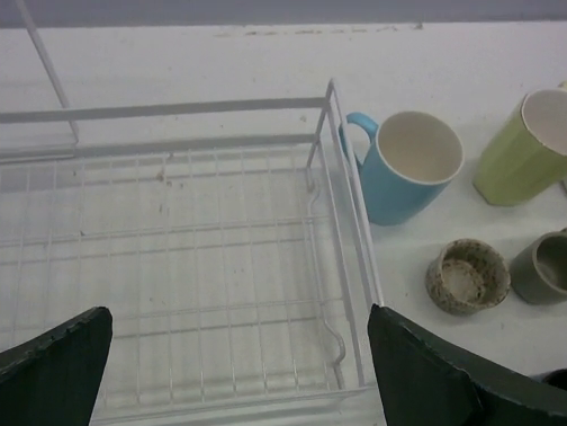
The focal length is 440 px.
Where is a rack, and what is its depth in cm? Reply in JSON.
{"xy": [224, 247], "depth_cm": 45.6}
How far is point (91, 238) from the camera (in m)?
0.45
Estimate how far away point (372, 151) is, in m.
0.40
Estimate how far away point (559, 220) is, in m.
0.50
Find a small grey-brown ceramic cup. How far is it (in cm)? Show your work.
Location: (564, 271)
Edge pixels: (542, 236), (564, 300)
Size in pixels = √((564 - 542)² + (300 - 236)²) = 68 px
Physical size ≈ 6.5 cm
Depth = focal length × physical size / size in pixels = 440 × 6.5 / 68 = 42.1 cm
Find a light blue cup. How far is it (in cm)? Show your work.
Location: (414, 157)
Edge pixels: (400, 112), (421, 209)
Size in pixels = √((421 - 400)² + (209 - 112)²) = 99 px
Physical size ≈ 9.3 cm
Depth = focal length × physical size / size in pixels = 440 × 9.3 / 99 = 41.3 cm
